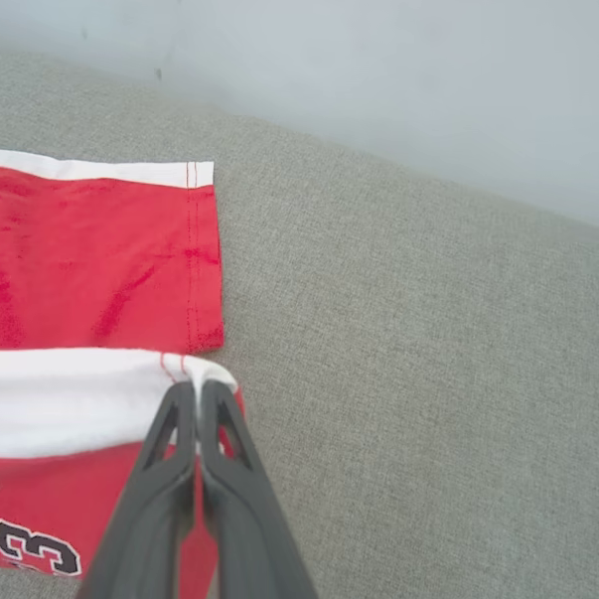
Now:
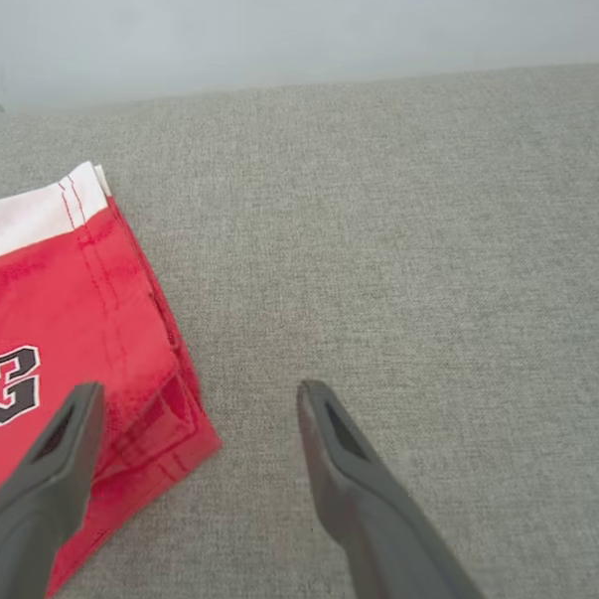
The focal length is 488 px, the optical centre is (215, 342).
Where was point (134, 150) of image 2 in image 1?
[240, 159]
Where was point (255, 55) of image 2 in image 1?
[364, 112]
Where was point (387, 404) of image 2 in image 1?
[314, 371]
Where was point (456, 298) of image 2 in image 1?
[386, 333]
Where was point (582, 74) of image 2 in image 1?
[569, 231]
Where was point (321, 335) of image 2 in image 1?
[298, 320]
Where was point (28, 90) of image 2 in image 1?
[184, 67]
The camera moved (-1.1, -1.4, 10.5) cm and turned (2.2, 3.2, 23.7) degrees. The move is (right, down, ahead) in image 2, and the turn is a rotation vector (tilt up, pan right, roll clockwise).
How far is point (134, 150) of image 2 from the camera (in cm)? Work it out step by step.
Same point in image 1: (240, 159)
Lens distortion: small
Corrected for the turn = (240, 159) rotated by (-2.2, -3.2, -23.7) degrees = (142, 190)
Shift in y = 190 - 150 = 40 px
Pixels from centre = 190 - 342 = -152 px
Depth = (focal length * move down - pixels from centre * move ahead) / shift = (488 * (-1.4) - (-152) * 10.5) / 40 = (-683.2 - (-1596)) / 40 = 912.8 / 40 = 22.8 cm
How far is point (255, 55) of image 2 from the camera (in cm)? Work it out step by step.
Same point in image 1: (364, 112)
Lens distortion: small
Corrected for the turn = (364, 112) rotated by (-2.2, -3.2, -23.7) degrees = (235, 103)
Shift in y = 103 - 55 = 48 px
Pixels from centre = 103 - 342 = -239 px
Depth = (focal length * move down - pixels from centre * move ahead) / shift = (488 * (-1.4) - (-239) * 10.5) / 48 = (-683.2 - (-2509.5)) / 48 = 1826.3 / 48 = 38.0 cm
